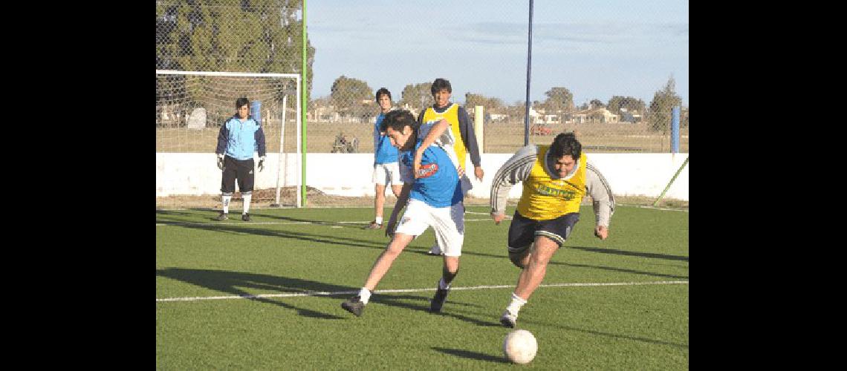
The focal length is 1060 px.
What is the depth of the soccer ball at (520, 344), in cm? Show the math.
Edge pixels: (520, 329), (520, 364)
Real size ≈ 22.6 cm
Apparent size = 364 - 329 = 35 px
Distance from the camera = focal length · real size / apparent size = 1060 · 22.6 / 35 = 684.5 cm
